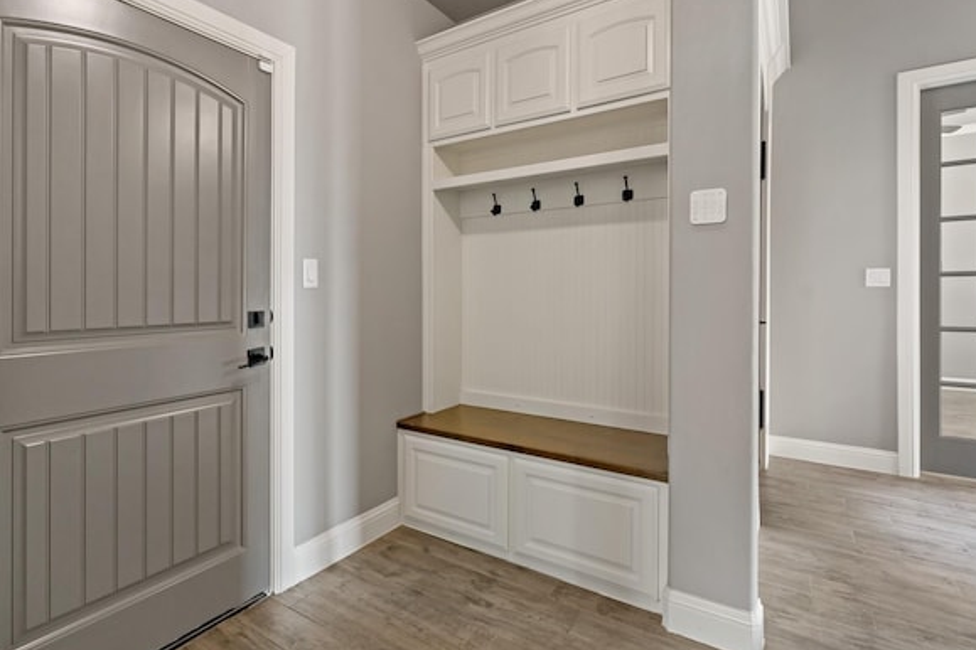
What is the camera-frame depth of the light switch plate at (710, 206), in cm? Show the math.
Opposite edges: (689, 206), (727, 206)
Actual size across the line of sight ≈ 12.6 cm
Apparent size = 727 - 689 = 38 px
Focal length ≈ 500 px
Depth = focal length * actual size / apparent size = 500 * 12.6 / 38 = 165.8 cm
